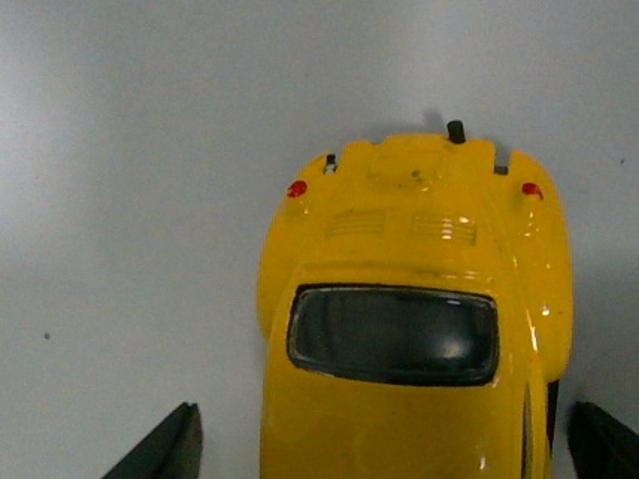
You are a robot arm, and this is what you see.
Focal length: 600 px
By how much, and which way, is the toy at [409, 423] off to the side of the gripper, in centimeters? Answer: 0.2 centimeters to the right
